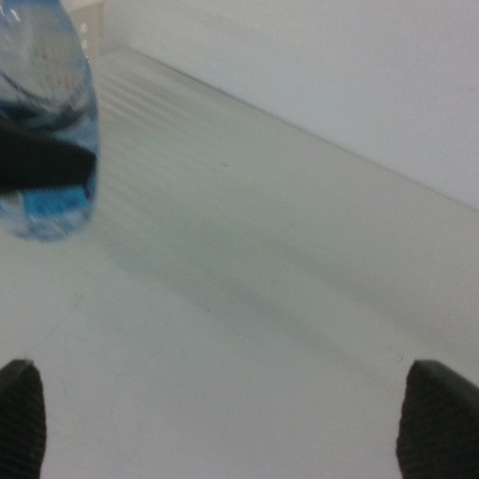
Is the gripper's aim off the bottle located at (36, 85) by no more than 5 centimetres? (Y/N)
=> N
